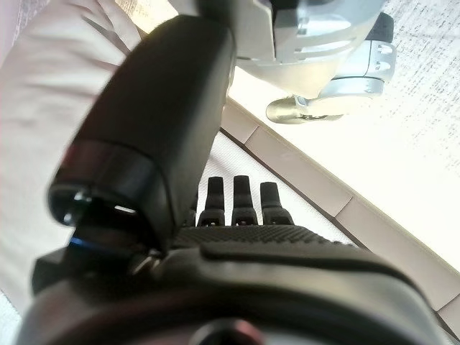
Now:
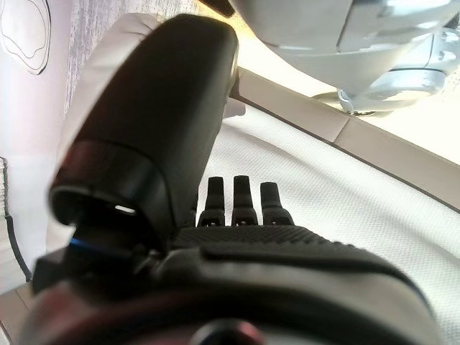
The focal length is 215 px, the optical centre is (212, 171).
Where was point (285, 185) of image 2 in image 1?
hidden
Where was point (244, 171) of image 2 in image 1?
hidden
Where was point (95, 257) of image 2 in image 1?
on the gripper
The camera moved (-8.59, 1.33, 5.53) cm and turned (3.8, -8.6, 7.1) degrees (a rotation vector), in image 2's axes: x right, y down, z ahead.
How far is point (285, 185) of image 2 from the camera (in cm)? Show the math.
Match in image 1: hidden, so can't triangulate
Depth: about 33.6 cm
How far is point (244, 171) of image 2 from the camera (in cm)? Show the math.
Match in image 1: hidden, so can't triangulate
Depth: about 34.6 cm
